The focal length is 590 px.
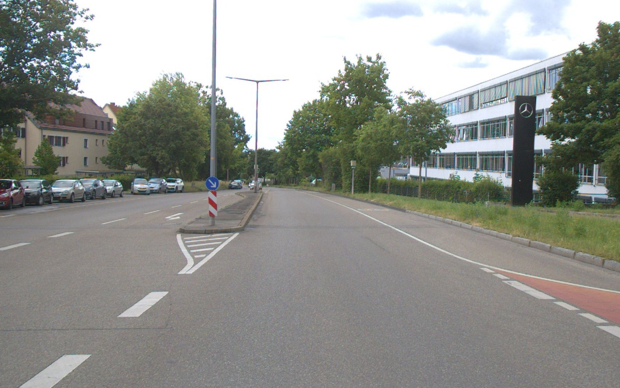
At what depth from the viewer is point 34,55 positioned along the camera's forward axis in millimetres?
31099

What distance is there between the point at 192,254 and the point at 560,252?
788 cm

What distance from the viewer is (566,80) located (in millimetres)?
31924

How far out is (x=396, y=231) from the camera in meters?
18.0

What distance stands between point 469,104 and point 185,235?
65.2 m

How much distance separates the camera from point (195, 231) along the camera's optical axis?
1714cm

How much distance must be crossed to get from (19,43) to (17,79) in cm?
408

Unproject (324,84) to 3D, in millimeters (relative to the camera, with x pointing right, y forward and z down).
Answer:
(1500, 58389, -10459)

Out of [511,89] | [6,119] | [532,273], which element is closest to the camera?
[532,273]

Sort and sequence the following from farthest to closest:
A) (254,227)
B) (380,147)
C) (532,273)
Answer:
(380,147) > (254,227) > (532,273)

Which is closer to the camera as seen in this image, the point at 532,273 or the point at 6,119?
the point at 532,273

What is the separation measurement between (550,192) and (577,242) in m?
24.5

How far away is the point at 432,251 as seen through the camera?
13.0m

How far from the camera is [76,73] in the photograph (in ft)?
104

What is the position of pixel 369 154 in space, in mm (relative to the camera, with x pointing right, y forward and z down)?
(4315, 42138, -2742)

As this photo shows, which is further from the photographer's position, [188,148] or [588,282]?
[188,148]

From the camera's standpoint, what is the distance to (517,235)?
49.6 feet

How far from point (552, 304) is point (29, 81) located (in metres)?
30.0

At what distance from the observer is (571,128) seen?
30.8 metres

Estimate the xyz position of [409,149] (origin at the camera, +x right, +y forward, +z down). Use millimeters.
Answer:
(5695, 33340, -2433)

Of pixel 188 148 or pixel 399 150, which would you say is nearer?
pixel 399 150

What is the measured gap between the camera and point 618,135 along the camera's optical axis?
2754 centimetres

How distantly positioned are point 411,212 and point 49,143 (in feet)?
188
